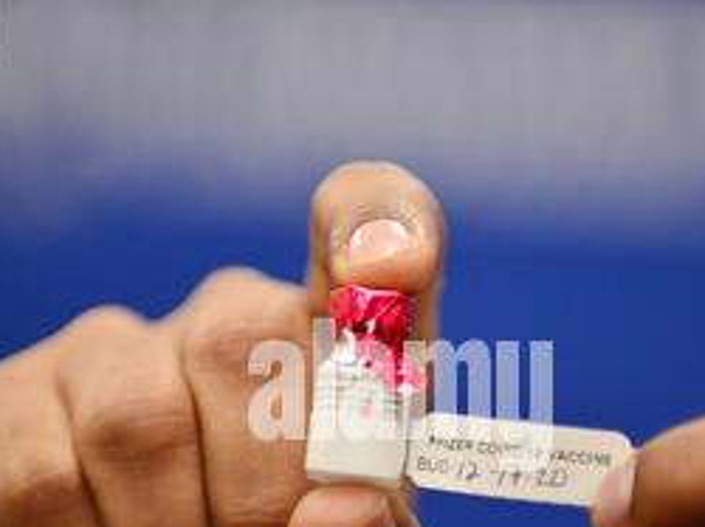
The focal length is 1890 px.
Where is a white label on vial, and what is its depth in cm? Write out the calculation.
Location: (511, 457)
Opposite edges: (410, 452), (630, 455)
Apparent size = sqrt((630 - 410)**2 + (455 - 452)**2) = 220 px
Actual size ~ 4.0 cm
Depth = focal length * actual size / apparent size = 1890 * 4.0 / 220 = 34.4 cm
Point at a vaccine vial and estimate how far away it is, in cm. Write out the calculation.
Location: (365, 390)
Opposite edges: (353, 480), (376, 291)
Apparent size = sqrt((376 - 353)**2 + (480 - 291)**2) = 190 px
Actual size ~ 3.4 cm
Depth = focal length * actual size / apparent size = 1890 * 3.4 / 190 = 33.8 cm
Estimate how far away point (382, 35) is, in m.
0.408
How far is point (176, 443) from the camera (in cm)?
39.0
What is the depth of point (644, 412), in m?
0.401
